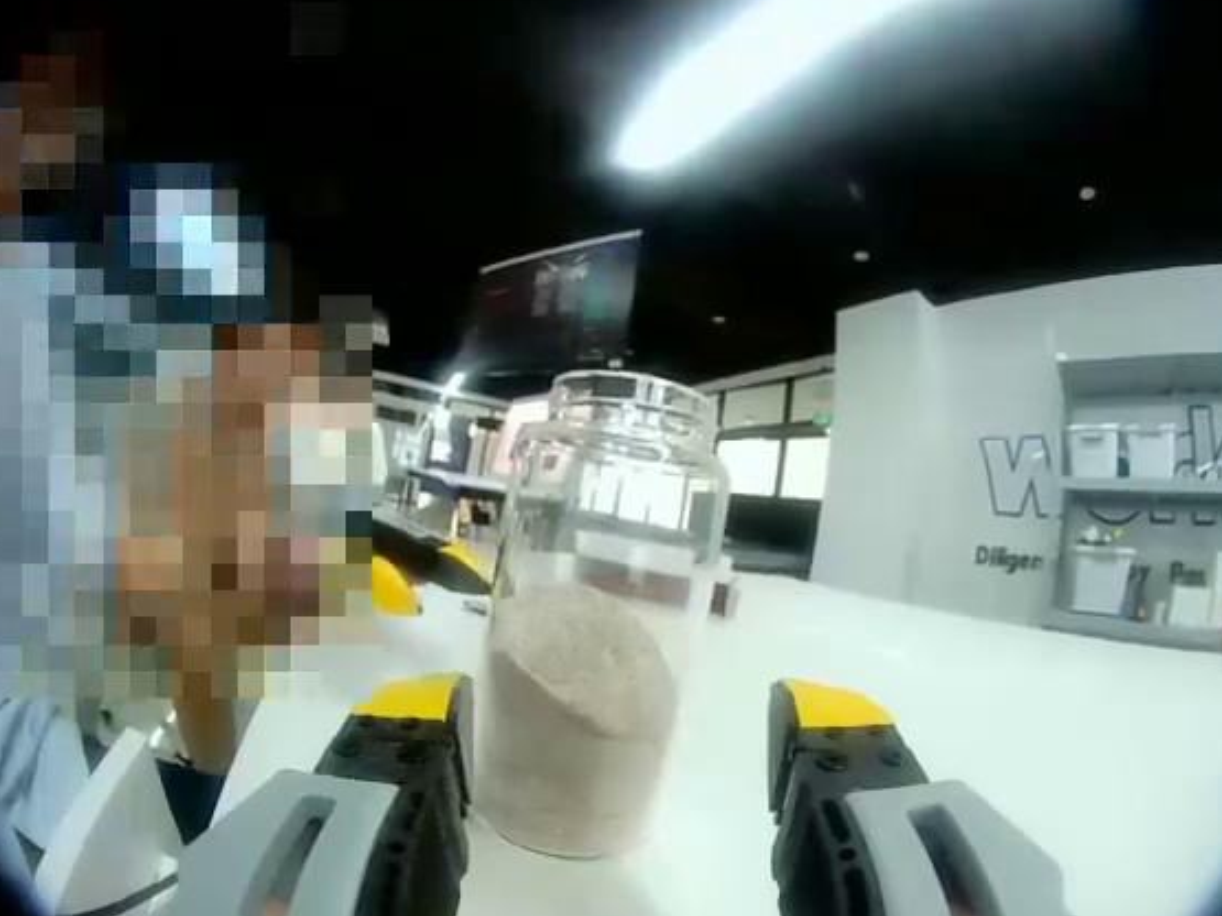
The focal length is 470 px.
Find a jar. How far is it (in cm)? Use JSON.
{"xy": [615, 500], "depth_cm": 12.2}
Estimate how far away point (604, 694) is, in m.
0.118
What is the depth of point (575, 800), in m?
0.117
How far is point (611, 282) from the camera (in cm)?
103.1
